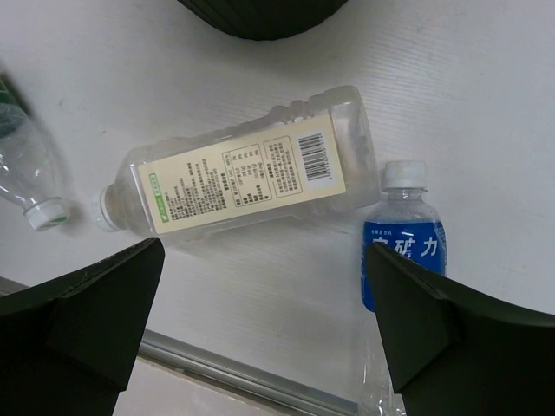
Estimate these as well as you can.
the surface at (357, 281) distance from lens: 12 inches
the surface at (477, 153) or the surface at (308, 143) in front: The surface at (308, 143)
estimated depth of the surface at (128, 334): 5 inches
range to the surface at (527, 194): 11 inches
